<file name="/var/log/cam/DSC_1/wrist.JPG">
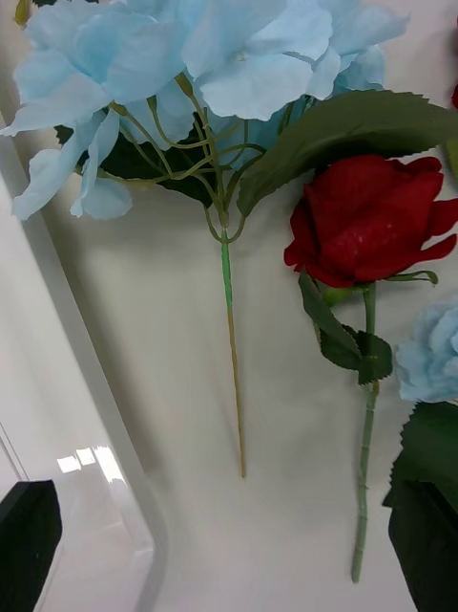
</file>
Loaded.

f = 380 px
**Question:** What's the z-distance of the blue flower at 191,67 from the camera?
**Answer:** It's 4.5 inches away.

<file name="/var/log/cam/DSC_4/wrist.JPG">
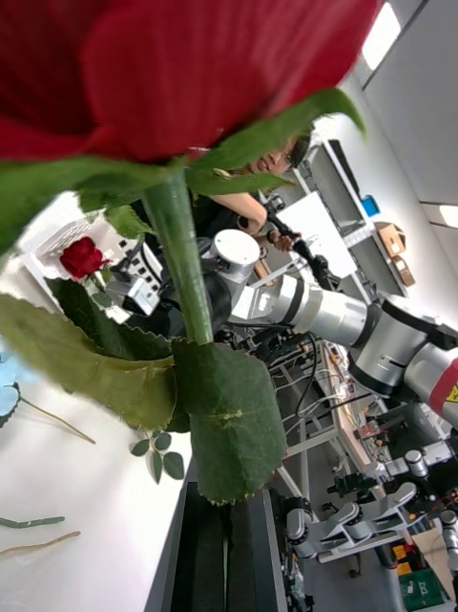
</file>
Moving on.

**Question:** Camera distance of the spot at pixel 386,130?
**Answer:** Looks like 188.2 inches.

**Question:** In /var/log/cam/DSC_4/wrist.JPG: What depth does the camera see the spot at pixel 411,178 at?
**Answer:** It's about 191.6 inches away.

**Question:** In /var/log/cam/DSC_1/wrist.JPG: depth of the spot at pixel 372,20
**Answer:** Roughly 5.2 inches.

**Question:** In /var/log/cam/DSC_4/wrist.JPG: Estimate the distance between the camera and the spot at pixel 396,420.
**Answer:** Approximately 121.2 inches.

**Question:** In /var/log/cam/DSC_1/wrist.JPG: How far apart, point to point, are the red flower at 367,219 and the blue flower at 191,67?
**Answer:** The distance is about 4.1 inches.

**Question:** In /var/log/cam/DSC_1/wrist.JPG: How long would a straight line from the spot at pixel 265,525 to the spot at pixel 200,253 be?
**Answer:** Around 8.0 inches, point to point.

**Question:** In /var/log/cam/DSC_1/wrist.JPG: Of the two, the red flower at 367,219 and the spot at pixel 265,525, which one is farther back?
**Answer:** The spot at pixel 265,525, it's more distant.

